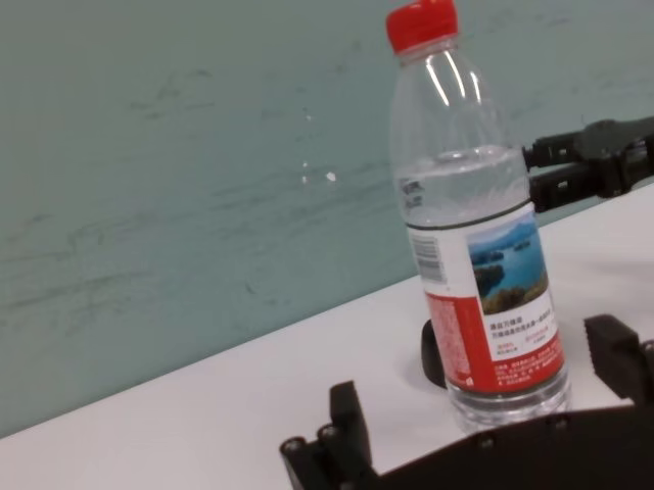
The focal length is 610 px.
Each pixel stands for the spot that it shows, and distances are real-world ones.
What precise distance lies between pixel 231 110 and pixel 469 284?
1.050 ft

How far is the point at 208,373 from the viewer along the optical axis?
52.4 centimetres

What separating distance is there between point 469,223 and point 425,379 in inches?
6.59

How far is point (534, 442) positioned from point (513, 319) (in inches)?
6.45

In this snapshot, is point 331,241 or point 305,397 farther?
point 331,241

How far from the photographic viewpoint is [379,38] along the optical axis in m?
0.574

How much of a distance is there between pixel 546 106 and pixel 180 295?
421 mm

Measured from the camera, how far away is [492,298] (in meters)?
0.290

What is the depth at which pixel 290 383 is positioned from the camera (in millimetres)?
464

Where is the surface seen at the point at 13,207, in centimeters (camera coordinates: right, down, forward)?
(-25.1, -3.8, 48.6)

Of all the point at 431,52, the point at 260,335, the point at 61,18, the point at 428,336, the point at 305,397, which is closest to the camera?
the point at 431,52

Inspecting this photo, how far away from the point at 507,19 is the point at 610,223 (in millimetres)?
230

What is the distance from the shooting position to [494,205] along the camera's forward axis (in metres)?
0.280

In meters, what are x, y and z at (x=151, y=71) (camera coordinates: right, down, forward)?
(-0.150, -0.151, 0.507)

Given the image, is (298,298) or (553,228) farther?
(553,228)

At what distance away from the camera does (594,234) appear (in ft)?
1.995

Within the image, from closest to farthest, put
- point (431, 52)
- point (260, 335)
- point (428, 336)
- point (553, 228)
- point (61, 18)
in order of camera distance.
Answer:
point (431, 52)
point (428, 336)
point (61, 18)
point (260, 335)
point (553, 228)

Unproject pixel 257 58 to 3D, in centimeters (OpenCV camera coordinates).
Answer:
(-6.7, -17.2, 53.6)

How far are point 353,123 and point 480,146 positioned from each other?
309 millimetres

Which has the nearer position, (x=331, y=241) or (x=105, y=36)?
(x=105, y=36)

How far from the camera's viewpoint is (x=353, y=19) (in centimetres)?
56.1

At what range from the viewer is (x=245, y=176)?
1.798 feet

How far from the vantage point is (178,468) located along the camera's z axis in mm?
392
